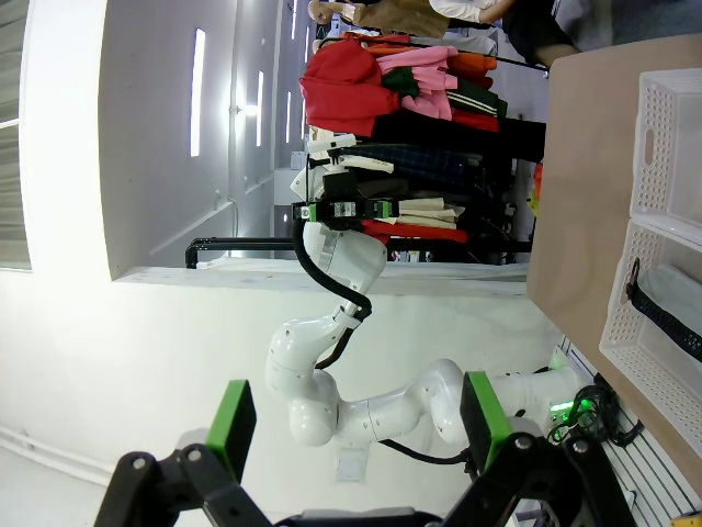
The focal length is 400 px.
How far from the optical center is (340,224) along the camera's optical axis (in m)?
0.60

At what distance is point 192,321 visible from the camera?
1.91m

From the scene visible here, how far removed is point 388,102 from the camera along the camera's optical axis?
161.9 centimetres

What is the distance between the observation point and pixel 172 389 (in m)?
2.03

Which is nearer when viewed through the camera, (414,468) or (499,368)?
(499,368)

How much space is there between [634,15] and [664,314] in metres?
1.77

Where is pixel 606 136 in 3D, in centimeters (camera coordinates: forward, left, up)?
(60.4, -46.8, 25.0)

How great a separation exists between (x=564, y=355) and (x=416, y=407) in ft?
1.46

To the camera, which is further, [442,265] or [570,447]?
[442,265]

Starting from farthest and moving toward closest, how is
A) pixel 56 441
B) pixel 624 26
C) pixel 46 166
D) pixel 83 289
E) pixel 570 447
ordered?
pixel 56 441
pixel 83 289
pixel 46 166
pixel 624 26
pixel 570 447

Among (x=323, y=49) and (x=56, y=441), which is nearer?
(x=323, y=49)

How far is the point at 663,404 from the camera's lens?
382 millimetres

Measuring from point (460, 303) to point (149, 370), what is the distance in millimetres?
1726

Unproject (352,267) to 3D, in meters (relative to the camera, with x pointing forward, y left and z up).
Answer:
(0.702, 0.001, 0.007)

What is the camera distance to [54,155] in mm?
1598

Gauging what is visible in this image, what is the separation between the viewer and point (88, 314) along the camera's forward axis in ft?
6.21

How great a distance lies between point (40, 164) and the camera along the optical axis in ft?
5.25

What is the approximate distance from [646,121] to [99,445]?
10.222ft

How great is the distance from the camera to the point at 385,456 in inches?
86.43

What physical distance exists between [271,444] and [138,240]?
1449mm

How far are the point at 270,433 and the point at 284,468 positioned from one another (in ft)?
0.97

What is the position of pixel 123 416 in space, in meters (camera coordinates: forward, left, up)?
(2.095, 1.444, -0.910)

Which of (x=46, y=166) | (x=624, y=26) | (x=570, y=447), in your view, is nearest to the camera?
(x=570, y=447)
